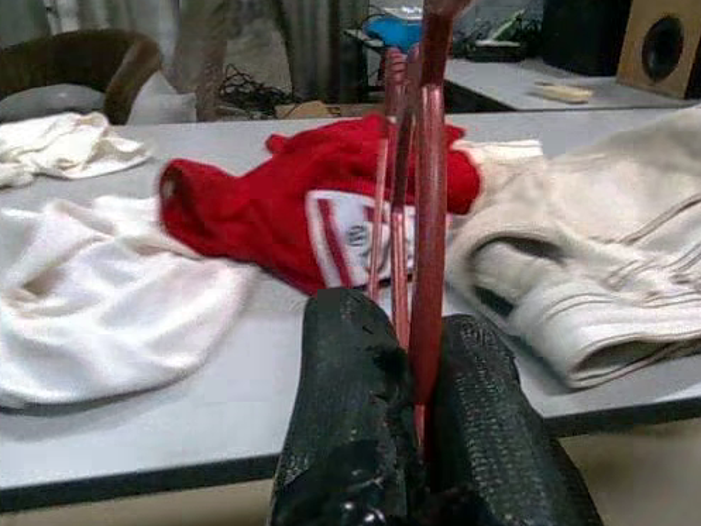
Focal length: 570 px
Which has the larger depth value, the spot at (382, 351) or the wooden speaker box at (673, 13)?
the wooden speaker box at (673, 13)

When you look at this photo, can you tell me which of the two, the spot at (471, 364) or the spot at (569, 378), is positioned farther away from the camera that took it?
the spot at (569, 378)

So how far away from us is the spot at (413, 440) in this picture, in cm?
6.3 cm

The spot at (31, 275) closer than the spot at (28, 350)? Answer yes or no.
no

